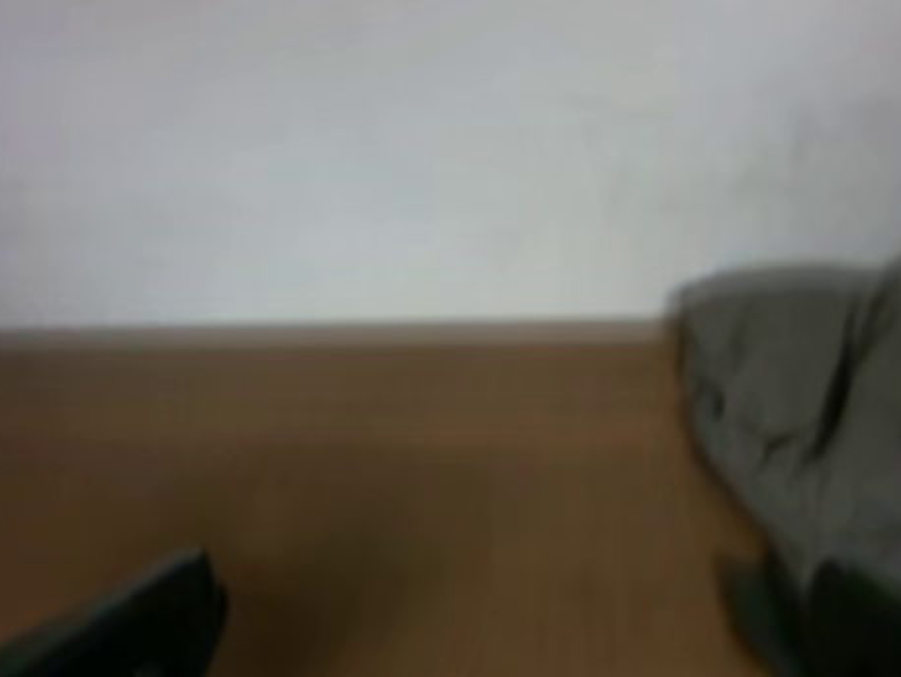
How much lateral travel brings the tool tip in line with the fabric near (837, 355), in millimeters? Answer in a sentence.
Compared with the fingertips, the fabric near (837, 355) sits off to the side by 238 millimeters right.
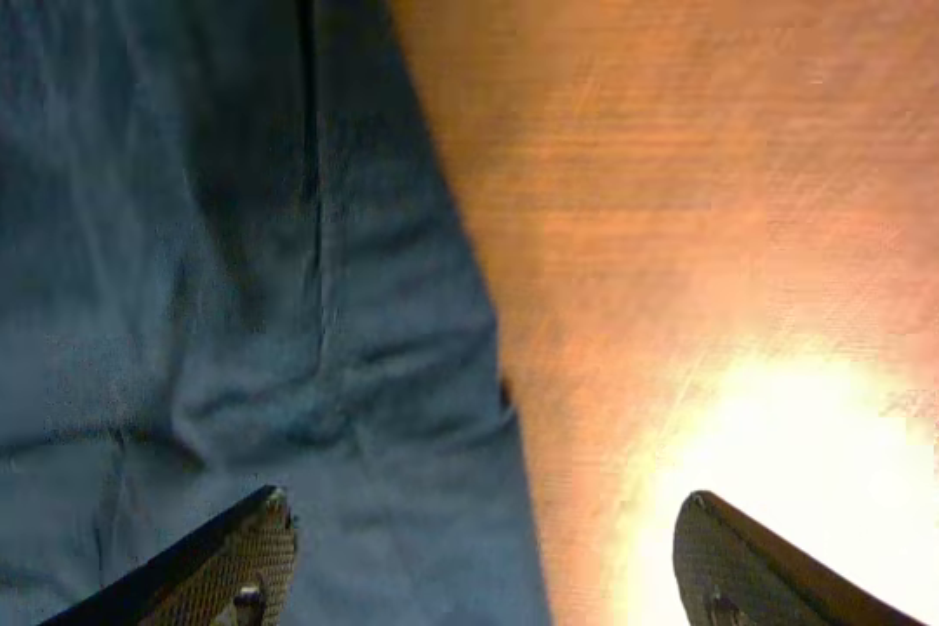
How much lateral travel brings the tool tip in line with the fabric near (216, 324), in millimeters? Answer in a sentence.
Compared with the fingertips, the fabric near (216, 324) sits off to the side by 87 millimeters left.
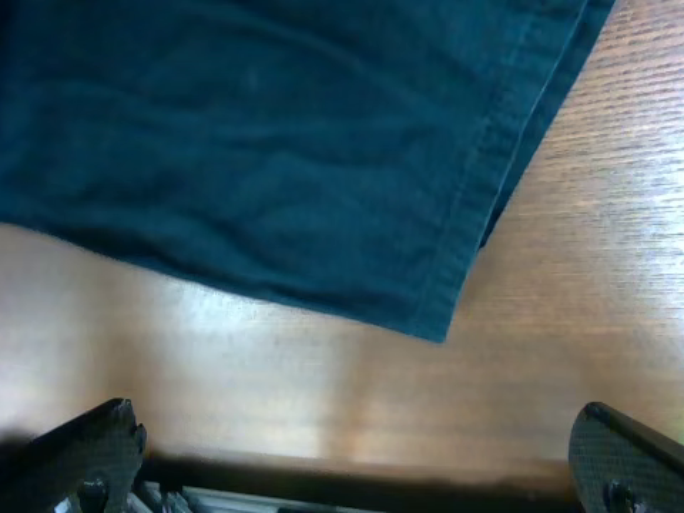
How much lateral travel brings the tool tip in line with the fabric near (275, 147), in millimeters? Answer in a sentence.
Compared with the fingertips, the fabric near (275, 147) sits off to the side by 30 millimeters left.
